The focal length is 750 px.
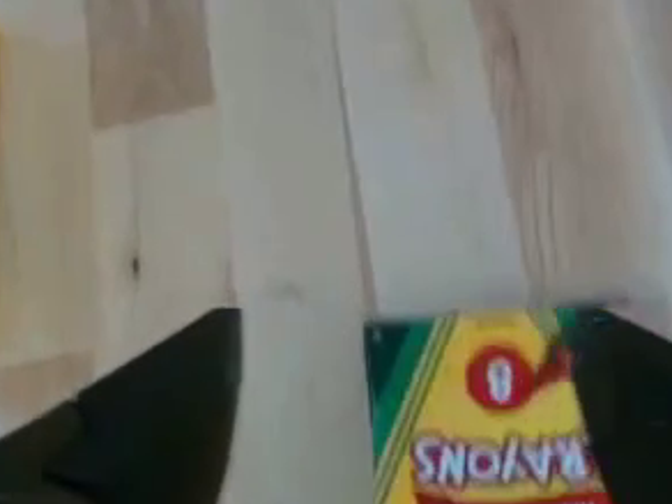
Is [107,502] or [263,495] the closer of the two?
[107,502]

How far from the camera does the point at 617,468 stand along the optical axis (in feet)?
0.30

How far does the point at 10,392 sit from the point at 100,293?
0.04 metres

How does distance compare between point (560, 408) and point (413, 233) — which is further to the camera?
point (413, 233)

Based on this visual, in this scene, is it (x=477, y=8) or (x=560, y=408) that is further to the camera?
(x=477, y=8)

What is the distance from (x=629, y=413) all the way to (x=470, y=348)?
0.11 meters

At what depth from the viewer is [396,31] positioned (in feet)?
0.76

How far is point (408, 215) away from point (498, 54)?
5.5cm

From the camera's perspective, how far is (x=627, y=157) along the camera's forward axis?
207mm

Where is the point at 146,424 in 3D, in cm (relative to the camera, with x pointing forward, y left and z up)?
(7.0, 1.8, -1.6)

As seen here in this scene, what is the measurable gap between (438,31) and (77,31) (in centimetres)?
12.9

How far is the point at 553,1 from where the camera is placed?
0.22 meters

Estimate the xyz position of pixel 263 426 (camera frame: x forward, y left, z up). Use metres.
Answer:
(0.224, 0.021, -0.051)

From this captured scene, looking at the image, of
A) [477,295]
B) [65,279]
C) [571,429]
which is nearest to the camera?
[571,429]

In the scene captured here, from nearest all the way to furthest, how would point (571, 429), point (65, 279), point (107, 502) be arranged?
point (107, 502)
point (571, 429)
point (65, 279)

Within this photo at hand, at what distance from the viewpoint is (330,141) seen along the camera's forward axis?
0.23 meters

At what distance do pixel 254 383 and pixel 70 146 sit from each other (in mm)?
105

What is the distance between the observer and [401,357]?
207 millimetres

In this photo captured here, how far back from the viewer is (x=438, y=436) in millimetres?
201

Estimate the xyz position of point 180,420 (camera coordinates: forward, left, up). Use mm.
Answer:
(78, 16, -17)

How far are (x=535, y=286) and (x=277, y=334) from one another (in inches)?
3.02

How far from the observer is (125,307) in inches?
9.50

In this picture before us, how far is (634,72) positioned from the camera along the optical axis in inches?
8.25
